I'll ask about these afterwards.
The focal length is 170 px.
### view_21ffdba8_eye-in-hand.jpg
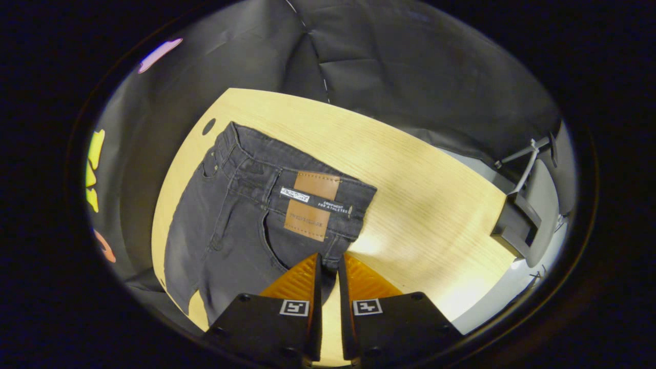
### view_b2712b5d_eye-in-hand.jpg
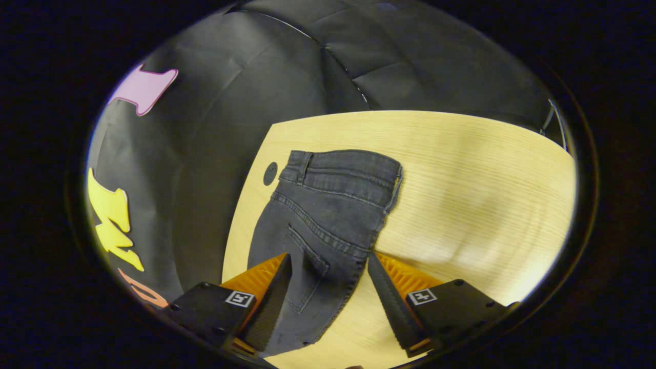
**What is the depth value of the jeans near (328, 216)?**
Close to 163 mm.

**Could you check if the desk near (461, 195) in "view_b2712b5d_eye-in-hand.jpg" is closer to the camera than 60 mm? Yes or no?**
no

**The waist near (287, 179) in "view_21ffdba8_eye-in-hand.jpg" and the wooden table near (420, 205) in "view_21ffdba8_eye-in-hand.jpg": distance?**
Roughly 133 mm in a straight line.

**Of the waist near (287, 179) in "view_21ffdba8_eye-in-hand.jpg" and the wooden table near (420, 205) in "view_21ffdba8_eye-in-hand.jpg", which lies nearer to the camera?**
Should be the wooden table.

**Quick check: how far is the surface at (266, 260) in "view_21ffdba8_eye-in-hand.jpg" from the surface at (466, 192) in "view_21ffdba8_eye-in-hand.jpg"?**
It comes to 212 mm.

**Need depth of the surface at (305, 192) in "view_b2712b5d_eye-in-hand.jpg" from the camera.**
Somewhere near 194 mm.

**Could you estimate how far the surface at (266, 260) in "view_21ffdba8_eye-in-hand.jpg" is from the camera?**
The depth is 148 mm.

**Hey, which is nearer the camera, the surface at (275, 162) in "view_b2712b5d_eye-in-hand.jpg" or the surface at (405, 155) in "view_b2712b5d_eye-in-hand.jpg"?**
The surface at (405, 155) in "view_b2712b5d_eye-in-hand.jpg", by the look of it.

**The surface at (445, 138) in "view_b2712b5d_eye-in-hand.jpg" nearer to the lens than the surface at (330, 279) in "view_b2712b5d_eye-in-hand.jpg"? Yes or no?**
yes

